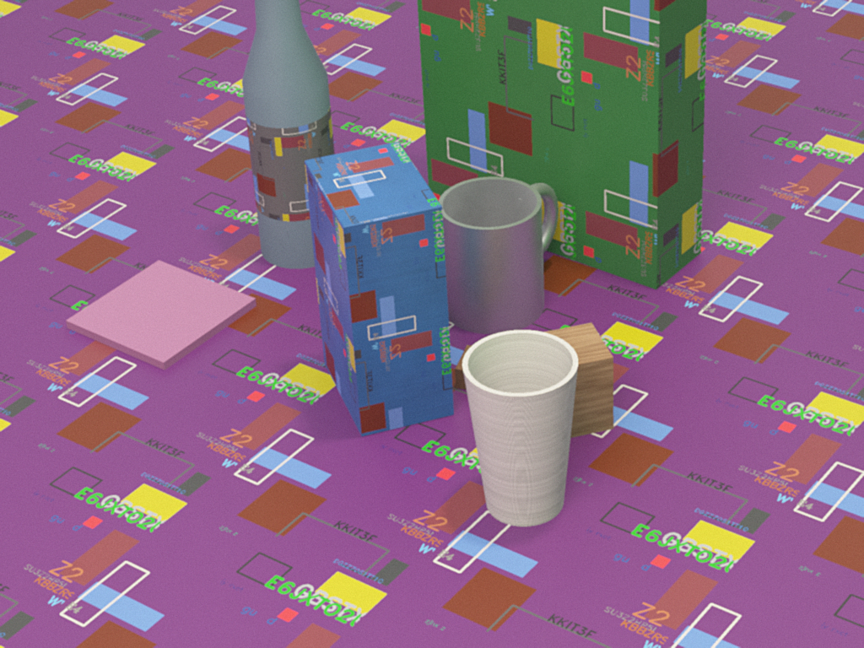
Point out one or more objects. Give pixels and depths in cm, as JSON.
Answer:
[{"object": "box", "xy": [381, 287], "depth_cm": 126.2}, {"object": "tile", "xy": [161, 314], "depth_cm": 143.9}]

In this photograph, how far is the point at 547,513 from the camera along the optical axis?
4.049ft

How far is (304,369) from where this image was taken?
138.5 centimetres

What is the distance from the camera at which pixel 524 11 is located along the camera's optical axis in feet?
4.58

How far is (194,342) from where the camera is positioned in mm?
1409

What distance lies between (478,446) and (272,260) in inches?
13.16

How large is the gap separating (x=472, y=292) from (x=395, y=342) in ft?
0.40

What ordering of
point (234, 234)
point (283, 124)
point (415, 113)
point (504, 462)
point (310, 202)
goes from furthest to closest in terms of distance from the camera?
point (415, 113) > point (234, 234) > point (283, 124) > point (310, 202) > point (504, 462)

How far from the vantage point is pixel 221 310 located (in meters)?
1.44

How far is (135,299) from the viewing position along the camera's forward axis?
1456 mm

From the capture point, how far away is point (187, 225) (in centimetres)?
155.0

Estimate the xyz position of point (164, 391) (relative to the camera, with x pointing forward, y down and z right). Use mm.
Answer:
(1372, 45, -178)

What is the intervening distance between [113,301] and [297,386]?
17.1 cm

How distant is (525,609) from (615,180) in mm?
364

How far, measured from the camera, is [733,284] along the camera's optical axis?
4.736ft

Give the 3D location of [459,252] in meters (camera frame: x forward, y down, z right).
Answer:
(1.380, -0.048, 0.018)

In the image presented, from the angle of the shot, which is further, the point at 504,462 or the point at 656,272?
the point at 656,272

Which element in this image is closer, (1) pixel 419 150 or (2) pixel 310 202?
(2) pixel 310 202
